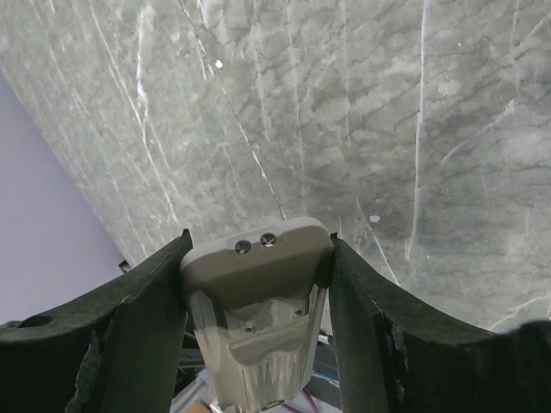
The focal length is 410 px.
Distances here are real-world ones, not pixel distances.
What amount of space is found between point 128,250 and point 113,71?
0.39 m

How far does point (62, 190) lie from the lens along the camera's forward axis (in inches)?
27.87

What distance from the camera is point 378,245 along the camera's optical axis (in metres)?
0.27

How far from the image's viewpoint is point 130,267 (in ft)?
2.54

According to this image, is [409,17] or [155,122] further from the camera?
[155,122]

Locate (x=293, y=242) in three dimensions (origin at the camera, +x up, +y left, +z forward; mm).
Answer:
(-11, -5, 125)

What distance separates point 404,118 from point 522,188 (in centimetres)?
6.1

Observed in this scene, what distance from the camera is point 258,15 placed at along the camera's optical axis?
221mm

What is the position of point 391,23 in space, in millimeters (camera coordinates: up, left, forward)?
(80, -51, 176)

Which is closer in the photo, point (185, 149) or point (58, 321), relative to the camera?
point (58, 321)

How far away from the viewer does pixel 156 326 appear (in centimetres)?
9.7

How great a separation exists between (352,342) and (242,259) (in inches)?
1.78

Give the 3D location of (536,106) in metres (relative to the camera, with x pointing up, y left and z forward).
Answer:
(0.039, -0.102, 0.157)

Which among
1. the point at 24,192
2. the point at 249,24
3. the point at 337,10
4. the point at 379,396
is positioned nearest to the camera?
the point at 379,396

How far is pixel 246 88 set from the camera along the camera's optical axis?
26.3 cm

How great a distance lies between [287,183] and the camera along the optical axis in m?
0.29

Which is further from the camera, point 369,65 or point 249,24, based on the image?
point 249,24

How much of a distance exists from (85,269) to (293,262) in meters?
0.71

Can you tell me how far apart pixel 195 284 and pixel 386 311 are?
61mm

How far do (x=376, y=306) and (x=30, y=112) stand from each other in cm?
69.4

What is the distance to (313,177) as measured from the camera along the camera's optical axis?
268 mm

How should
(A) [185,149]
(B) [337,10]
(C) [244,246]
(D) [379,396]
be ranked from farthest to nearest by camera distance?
1. (A) [185,149]
2. (B) [337,10]
3. (C) [244,246]
4. (D) [379,396]

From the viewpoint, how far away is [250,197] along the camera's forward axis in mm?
335
